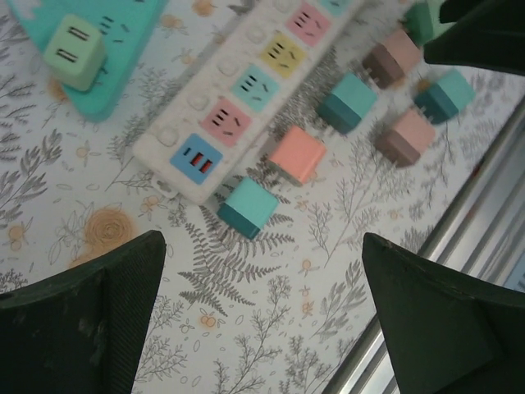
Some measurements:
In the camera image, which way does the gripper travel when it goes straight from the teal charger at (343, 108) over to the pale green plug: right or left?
left
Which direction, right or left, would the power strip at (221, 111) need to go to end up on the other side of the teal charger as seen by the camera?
right
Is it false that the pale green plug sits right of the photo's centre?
yes
